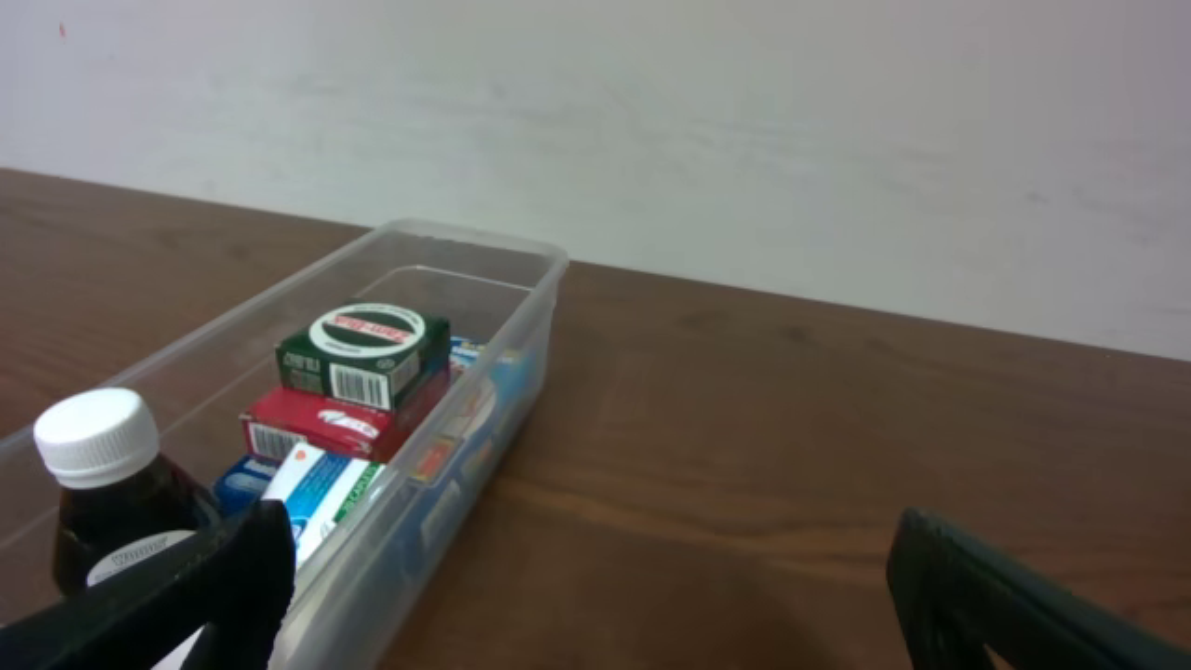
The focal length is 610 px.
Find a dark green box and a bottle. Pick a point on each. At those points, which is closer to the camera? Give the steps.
Dark green box: pixel (354, 360), depth ~ 27.4 cm
Bottle: pixel (134, 505), depth ~ 19.5 cm
Comparison: 19.5 < 27.4
Closer: bottle
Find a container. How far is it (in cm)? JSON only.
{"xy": [469, 276], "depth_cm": 40.7}
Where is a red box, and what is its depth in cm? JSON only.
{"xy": [291, 417], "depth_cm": 27.5}
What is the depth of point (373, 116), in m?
0.592
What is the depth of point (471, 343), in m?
0.406
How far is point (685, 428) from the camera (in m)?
0.400
